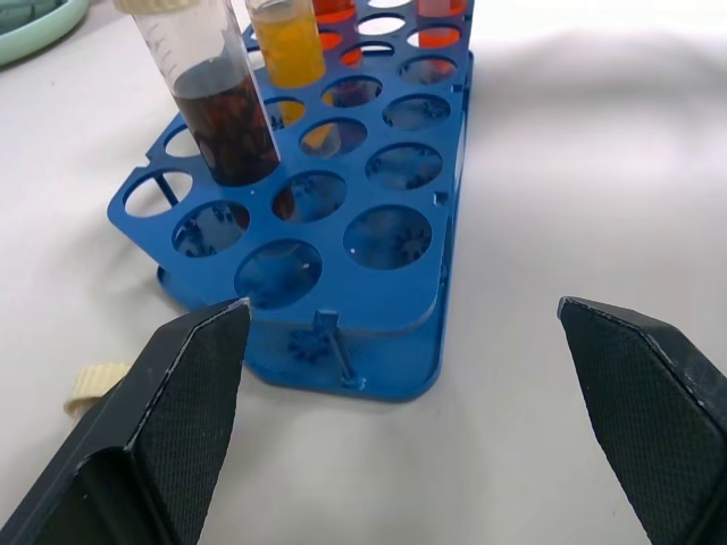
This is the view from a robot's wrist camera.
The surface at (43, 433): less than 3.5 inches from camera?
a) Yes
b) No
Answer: b
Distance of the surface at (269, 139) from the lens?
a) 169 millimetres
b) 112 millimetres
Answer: a
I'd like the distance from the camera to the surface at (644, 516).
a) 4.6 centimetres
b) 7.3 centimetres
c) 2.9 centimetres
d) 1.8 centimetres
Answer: b
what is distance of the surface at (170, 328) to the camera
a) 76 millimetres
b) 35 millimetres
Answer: a
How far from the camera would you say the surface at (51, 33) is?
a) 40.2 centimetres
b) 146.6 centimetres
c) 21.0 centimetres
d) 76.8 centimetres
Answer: a
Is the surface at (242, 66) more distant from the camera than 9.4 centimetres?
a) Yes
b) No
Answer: a
